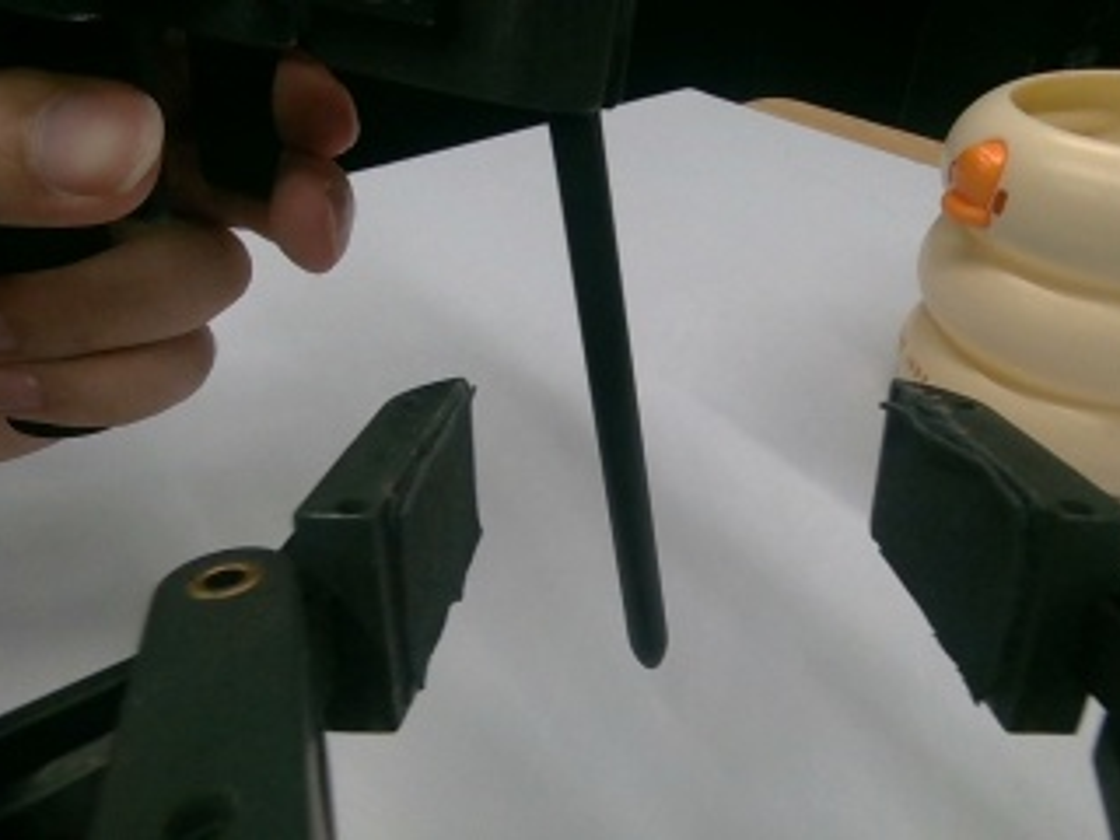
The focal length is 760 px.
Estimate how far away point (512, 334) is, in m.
0.297
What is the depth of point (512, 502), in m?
0.224
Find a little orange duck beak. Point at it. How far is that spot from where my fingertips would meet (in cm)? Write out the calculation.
Where the fingertips would meet: pixel (678, 463), depth ≈ 11.2 cm
Little orange duck beak: pixel (971, 201), depth ≈ 19.7 cm
Forward = object depth - fingertip depth = 19.7 - 11.2 = 8.5 cm
Right of the fingertips ≈ 8.3 cm
Down from the fingertips ≈ -6.3 cm
Distance = √(forward² + right² + down²) = √(8.5² + 8.3² + (-6.3)²) = 13.4 cm
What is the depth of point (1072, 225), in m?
0.179
